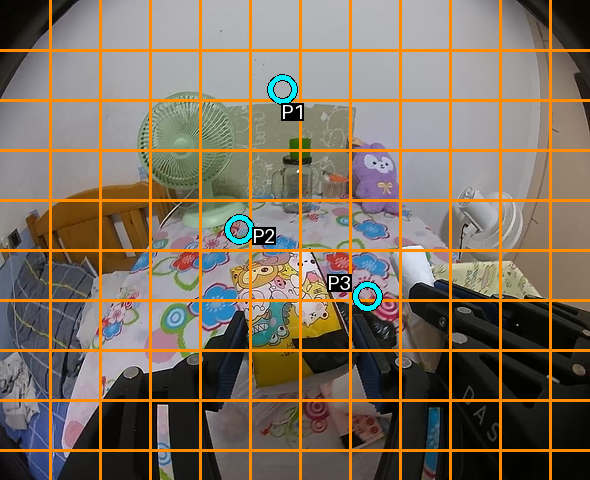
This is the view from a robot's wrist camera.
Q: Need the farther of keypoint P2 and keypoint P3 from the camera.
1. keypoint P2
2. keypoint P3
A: 1. keypoint P2
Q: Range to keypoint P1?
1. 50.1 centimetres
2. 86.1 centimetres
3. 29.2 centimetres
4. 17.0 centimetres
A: 1. 50.1 centimetres
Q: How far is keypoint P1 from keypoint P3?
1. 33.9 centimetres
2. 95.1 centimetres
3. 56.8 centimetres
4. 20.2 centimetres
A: 3. 56.8 centimetres
